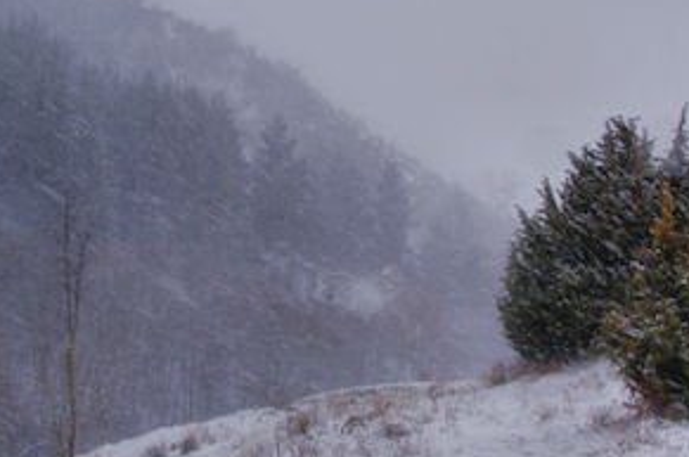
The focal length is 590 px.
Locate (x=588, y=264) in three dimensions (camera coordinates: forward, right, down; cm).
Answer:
(1269, 560, 83)

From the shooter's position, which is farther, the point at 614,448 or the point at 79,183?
the point at 79,183

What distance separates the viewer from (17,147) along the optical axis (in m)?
65.9

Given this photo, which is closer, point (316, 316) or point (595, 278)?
point (595, 278)

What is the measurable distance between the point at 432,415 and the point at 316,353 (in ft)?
191

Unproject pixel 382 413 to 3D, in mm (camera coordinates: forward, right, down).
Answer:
(11757, 848, 3800)

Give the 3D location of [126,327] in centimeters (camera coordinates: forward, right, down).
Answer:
(5625, -1914, 932)

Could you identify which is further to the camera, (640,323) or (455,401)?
(455,401)

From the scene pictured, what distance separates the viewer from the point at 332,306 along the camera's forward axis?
2978 inches

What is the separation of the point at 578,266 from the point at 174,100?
74527mm

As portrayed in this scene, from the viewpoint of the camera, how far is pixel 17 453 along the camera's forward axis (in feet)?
133

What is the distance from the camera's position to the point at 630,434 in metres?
6.26

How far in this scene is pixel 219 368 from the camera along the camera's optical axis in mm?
58826

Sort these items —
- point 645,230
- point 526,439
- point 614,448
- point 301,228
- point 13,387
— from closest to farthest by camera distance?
point 614,448 → point 526,439 → point 645,230 → point 13,387 → point 301,228

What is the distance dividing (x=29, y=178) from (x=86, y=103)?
42.8ft

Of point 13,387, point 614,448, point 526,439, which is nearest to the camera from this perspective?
point 614,448

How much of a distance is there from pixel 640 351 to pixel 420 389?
11.9 meters

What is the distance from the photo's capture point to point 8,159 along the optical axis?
65.1 m

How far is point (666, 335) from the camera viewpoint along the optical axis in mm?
6400

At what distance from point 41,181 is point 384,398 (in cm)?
5971

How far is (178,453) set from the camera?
53.0ft

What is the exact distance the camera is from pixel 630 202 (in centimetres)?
1142

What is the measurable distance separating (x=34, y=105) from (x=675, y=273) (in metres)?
71.5
